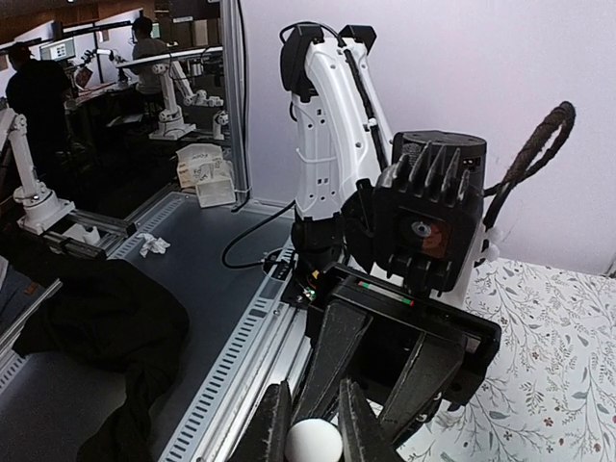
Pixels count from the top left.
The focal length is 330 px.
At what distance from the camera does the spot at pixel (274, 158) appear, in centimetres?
77.1 cm

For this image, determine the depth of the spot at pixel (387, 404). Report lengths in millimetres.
114 mm

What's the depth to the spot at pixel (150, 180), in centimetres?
264.6 cm

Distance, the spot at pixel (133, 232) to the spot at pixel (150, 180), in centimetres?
219.5 cm

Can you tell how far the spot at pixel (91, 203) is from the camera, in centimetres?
234.3 cm

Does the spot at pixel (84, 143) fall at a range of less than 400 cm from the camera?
yep

